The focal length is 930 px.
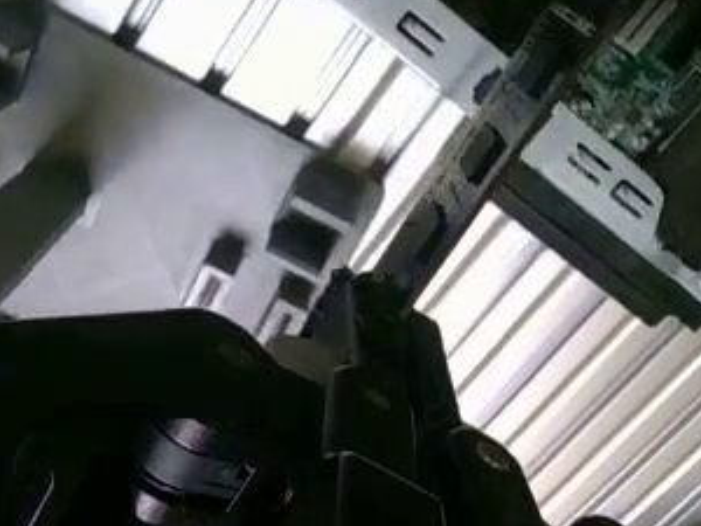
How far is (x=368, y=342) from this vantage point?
139mm

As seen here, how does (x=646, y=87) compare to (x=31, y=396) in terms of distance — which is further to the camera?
(x=646, y=87)

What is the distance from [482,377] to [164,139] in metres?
0.186

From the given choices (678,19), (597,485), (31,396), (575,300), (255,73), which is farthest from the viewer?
(597,485)

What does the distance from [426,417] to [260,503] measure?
0.032 meters

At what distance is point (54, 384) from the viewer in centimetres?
9.0

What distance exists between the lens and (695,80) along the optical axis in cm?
38.5

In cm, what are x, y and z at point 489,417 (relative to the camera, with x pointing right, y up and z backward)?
(7.0, -7.7, -45.7)

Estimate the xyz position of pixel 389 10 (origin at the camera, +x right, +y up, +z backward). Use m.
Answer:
(0.009, 0.059, -0.227)

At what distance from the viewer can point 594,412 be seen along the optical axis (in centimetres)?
45.5

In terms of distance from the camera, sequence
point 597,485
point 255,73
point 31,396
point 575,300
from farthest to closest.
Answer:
point 597,485 → point 575,300 → point 255,73 → point 31,396

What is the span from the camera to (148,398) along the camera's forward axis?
0.095 metres

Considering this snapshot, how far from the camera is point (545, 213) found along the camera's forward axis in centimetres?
27.0

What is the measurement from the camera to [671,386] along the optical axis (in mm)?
450

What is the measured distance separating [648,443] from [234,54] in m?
0.274

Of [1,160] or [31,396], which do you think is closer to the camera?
[31,396]

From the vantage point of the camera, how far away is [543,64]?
16.6 centimetres

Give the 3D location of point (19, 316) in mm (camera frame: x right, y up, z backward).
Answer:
(-158, -26, -440)

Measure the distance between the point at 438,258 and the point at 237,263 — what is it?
0.266 meters

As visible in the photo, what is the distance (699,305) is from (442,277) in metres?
0.175

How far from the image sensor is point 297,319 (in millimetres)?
416

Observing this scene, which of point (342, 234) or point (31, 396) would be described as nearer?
point (31, 396)

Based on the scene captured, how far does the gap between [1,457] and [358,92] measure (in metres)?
0.337
